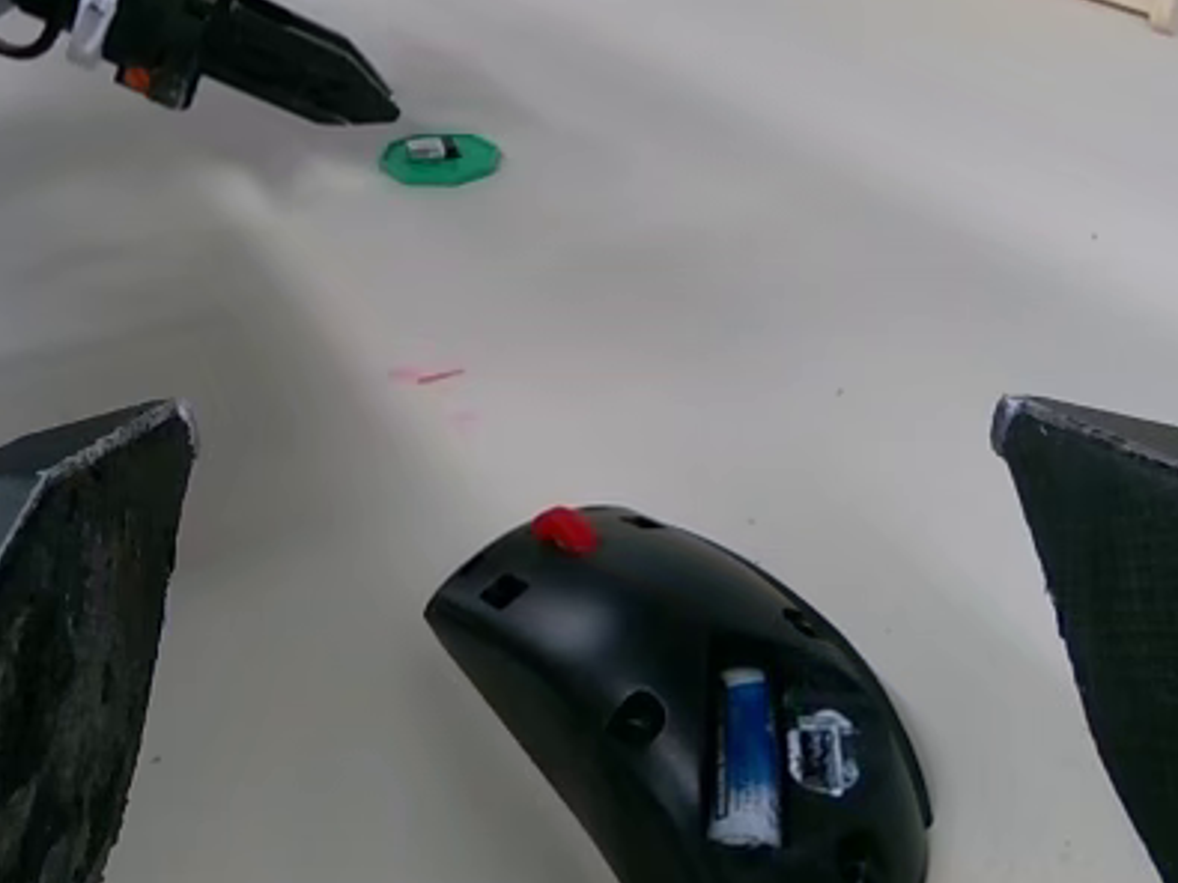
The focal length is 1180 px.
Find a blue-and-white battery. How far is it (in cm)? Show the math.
Pixel: (744, 750)
Opposite edges: (745, 669), (745, 845)
Span in the image = 845 - 669 = 176 px
Physical span ≈ 3.0 cm
Depth = focal length × physical span / span in the image = 1180 × 3.0 / 176 = 20.1 cm
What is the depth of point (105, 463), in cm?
8.1
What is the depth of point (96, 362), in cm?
35.5
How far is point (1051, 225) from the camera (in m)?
0.419
